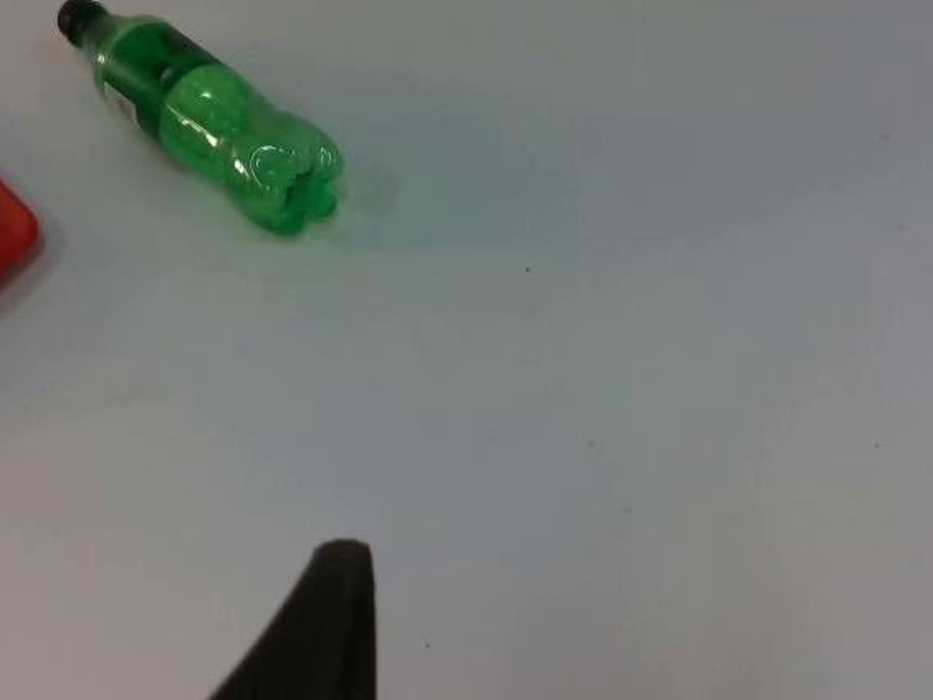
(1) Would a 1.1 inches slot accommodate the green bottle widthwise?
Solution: No
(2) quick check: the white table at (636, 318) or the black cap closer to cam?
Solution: white table
